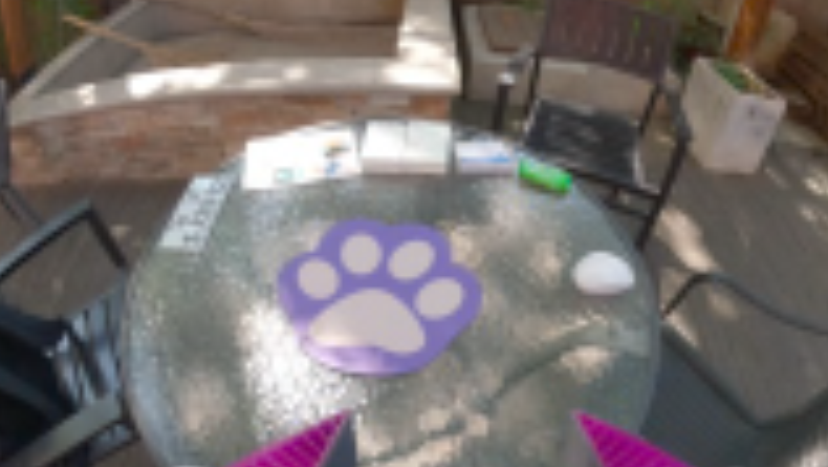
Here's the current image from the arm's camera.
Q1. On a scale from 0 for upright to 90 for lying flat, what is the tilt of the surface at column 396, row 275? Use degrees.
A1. 87

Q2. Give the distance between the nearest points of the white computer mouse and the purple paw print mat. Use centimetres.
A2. 13.6

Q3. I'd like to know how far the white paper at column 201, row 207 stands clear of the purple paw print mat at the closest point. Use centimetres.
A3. 14.1

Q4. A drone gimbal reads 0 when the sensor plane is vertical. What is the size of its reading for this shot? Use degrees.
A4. 44

